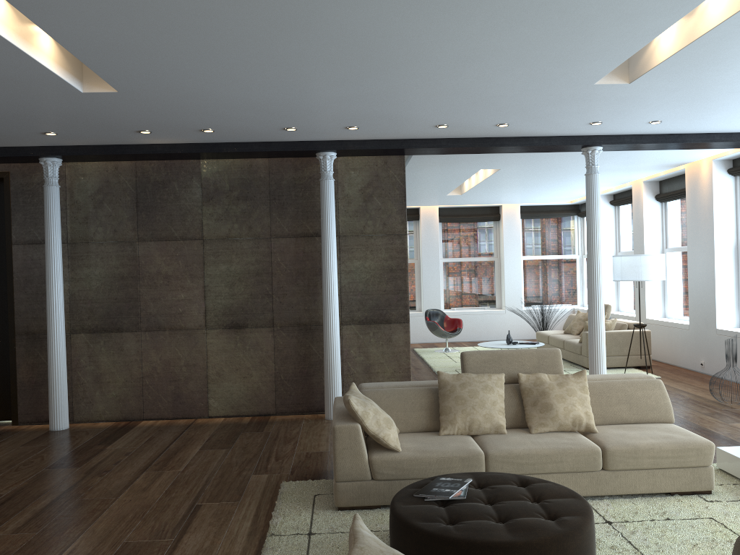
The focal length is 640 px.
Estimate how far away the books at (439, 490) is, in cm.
354.8
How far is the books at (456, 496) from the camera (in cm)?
353.4
